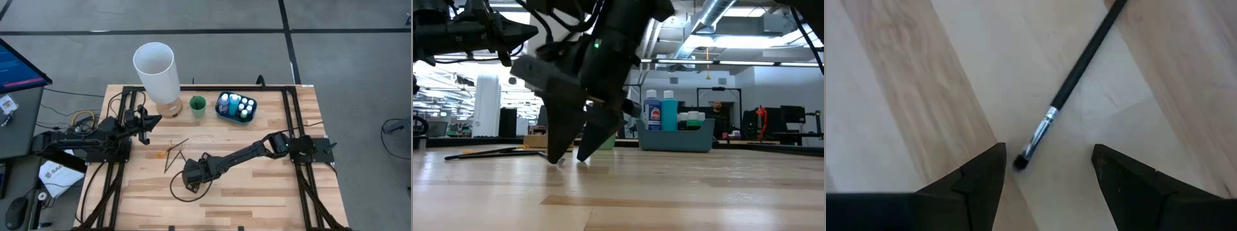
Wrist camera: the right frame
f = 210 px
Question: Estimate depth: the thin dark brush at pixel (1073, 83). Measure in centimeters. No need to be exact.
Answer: 11 centimeters or so.

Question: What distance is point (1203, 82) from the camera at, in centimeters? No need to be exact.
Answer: Around 11 centimeters.

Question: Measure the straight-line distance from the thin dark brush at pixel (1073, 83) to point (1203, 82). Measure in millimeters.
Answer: My estimate is 70 millimeters.

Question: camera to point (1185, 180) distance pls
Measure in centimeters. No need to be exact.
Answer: It's about 11 centimeters away.

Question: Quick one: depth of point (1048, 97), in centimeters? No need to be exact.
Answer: Roughly 12 centimeters.

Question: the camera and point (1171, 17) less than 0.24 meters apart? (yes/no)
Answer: yes

